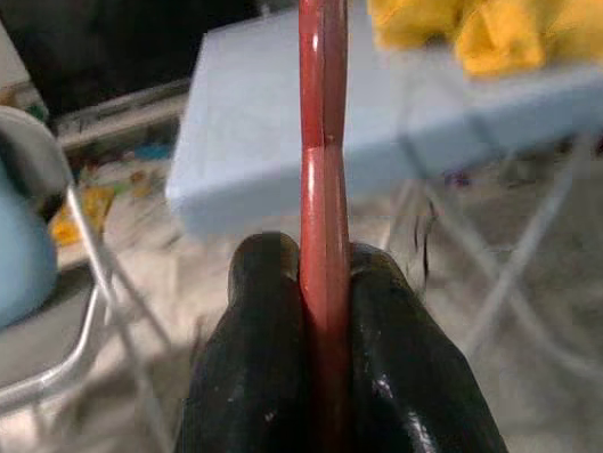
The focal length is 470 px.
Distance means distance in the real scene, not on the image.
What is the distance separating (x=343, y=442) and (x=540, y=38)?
40.7 cm

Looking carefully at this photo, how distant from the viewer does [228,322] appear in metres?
0.067

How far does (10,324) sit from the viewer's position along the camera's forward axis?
2.753 feet

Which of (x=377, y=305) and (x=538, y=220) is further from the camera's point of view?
(x=538, y=220)

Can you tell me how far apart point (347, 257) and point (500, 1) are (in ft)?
1.332

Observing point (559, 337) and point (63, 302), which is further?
point (559, 337)

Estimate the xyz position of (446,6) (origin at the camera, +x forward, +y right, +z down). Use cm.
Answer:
(47.5, 14.5, -22.2)

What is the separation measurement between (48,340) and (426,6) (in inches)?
30.29

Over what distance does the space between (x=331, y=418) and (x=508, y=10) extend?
1.371 feet

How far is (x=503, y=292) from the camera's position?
71.7 centimetres

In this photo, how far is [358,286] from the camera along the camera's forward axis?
75mm

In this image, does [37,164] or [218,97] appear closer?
[218,97]

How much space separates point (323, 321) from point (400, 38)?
521 millimetres

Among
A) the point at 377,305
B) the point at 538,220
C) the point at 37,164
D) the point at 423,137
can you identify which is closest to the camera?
the point at 377,305

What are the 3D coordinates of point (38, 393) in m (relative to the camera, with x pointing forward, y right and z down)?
(0.700, -0.410, 0.259)

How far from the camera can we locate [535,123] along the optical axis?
369mm

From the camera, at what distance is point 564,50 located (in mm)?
389

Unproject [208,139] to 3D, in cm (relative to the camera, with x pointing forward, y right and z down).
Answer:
(46.2, -9.4, -8.6)

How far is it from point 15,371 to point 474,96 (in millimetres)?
784

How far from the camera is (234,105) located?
532 mm

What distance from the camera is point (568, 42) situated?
38.3 cm

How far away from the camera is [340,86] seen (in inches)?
3.45

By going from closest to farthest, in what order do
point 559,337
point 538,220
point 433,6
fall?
1. point 433,6
2. point 538,220
3. point 559,337
